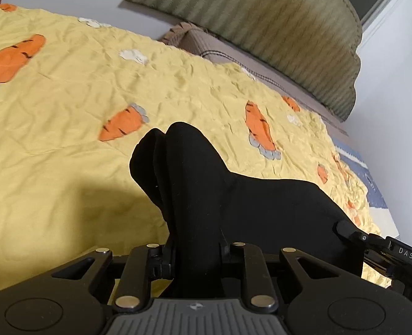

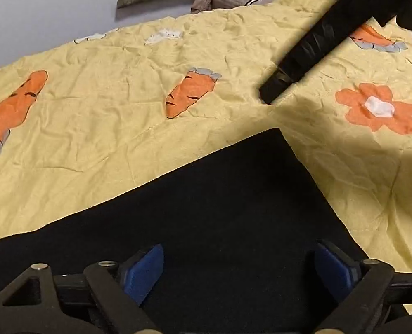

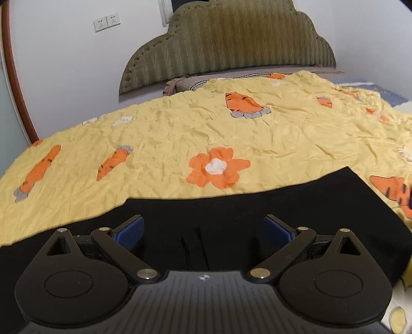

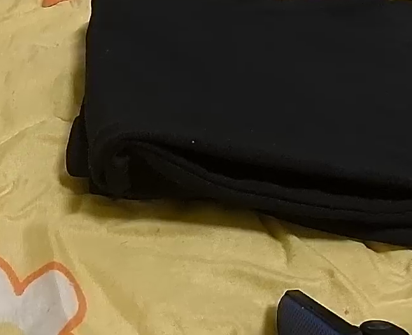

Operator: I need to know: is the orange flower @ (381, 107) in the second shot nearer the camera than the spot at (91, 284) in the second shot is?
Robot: No.
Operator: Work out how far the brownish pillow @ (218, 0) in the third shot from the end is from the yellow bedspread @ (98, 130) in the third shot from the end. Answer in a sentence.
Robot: The segment joining the brownish pillow @ (218, 0) in the third shot from the end and the yellow bedspread @ (98, 130) in the third shot from the end has a length of 995 mm.
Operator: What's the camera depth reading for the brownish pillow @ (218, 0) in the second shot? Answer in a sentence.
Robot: The brownish pillow @ (218, 0) in the second shot is at a depth of 1063 mm.
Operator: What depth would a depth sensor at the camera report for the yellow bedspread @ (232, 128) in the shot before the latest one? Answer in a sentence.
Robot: Along the camera's viewing axis, the yellow bedspread @ (232, 128) in the shot before the latest one is 372 mm out.
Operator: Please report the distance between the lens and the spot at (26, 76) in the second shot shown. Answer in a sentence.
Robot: The distance between the camera and the spot at (26, 76) in the second shot shown comes out to 455 mm.
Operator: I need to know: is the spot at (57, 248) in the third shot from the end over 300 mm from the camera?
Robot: No.
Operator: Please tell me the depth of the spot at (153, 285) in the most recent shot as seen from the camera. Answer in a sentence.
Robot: Measured from the camera, the spot at (153, 285) in the most recent shot is 153 mm away.
